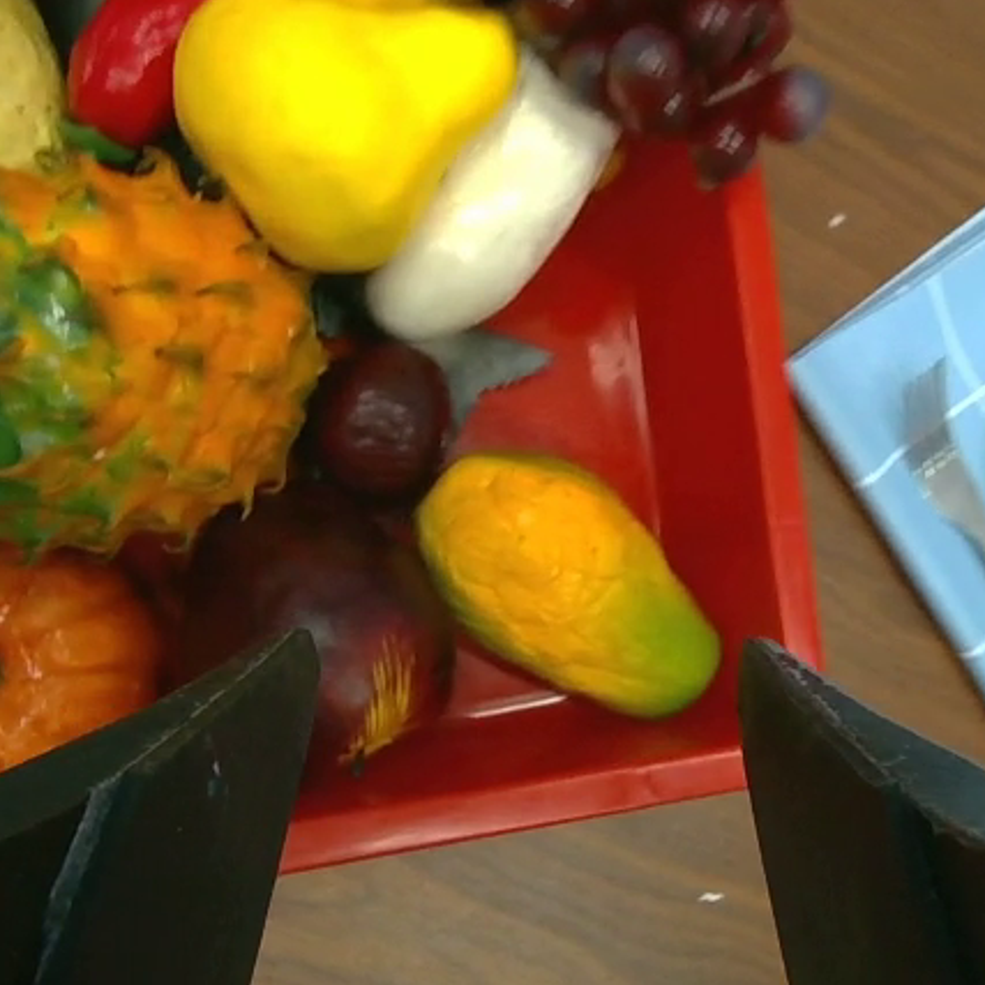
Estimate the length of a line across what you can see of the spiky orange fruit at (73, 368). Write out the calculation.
Physical size ≈ 9.4 cm
Edges: (73, 153), (73, 547)
Size in pixels = 547 − 153 = 394 px
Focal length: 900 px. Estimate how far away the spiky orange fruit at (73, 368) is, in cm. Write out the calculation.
Depth = focal length × physical size / size in pixels = 900 × 9.4 / 394 = 21.5 cm
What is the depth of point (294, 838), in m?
0.23
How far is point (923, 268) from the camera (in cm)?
37.4
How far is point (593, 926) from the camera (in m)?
0.32
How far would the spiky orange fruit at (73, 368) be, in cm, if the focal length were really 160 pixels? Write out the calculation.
Depth = focal length × physical size / size in pixels = 160 × 9.4 / 394 = 3.8 cm
